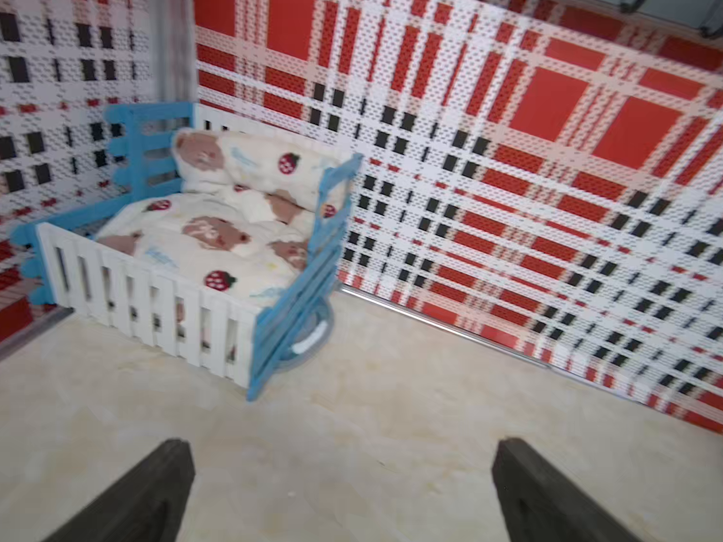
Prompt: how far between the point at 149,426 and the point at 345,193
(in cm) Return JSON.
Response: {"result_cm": 36.3}

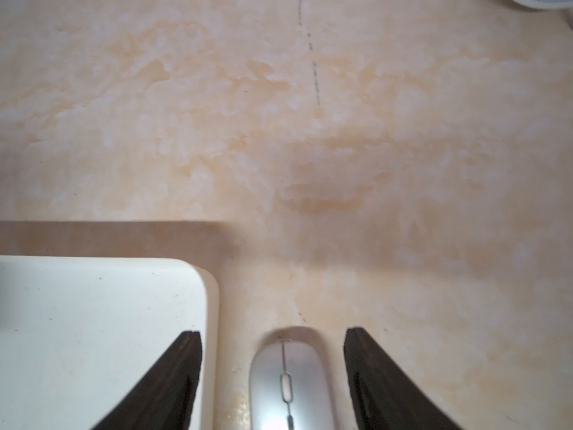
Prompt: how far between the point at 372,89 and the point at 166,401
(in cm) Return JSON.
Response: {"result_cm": 24.3}

